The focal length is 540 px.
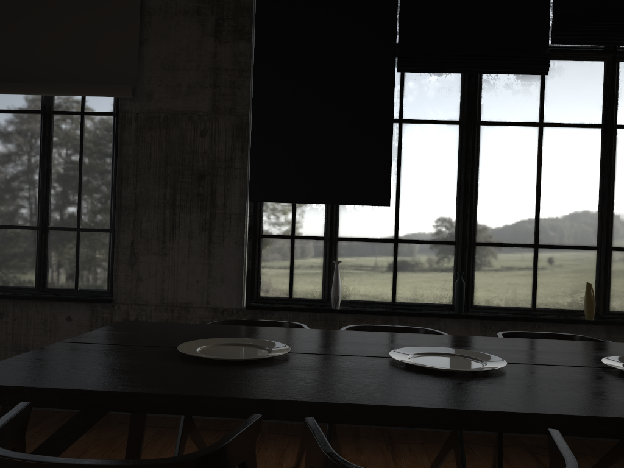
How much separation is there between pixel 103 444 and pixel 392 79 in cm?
369

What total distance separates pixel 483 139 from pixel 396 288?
4.85ft

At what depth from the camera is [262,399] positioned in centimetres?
179

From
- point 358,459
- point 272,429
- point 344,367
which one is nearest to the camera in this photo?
point 344,367

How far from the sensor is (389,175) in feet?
15.1

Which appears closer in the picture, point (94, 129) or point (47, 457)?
point (47, 457)

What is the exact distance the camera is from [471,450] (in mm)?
4158

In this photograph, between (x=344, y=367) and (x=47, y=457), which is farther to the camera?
(x=344, y=367)

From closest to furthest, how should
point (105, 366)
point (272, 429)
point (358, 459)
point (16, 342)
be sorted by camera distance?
point (105, 366), point (358, 459), point (272, 429), point (16, 342)

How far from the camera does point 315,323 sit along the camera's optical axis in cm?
461

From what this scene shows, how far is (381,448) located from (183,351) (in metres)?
2.28

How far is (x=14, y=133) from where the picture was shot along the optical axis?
4.84 m

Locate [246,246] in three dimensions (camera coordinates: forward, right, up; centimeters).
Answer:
(474, -57, 4)

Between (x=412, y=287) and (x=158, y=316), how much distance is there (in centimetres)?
221

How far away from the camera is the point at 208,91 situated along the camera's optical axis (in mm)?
4649

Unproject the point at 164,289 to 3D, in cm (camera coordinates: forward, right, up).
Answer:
(468, -128, -33)

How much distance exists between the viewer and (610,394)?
202 cm

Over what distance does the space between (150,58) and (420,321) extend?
10.6ft

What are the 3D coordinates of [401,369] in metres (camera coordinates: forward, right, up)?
(2.32, 0.39, -0.51)

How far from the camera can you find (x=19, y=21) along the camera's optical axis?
470 centimetres

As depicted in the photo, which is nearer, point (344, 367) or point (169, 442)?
point (344, 367)

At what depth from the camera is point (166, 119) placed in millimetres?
4671

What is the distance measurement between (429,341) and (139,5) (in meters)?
3.74
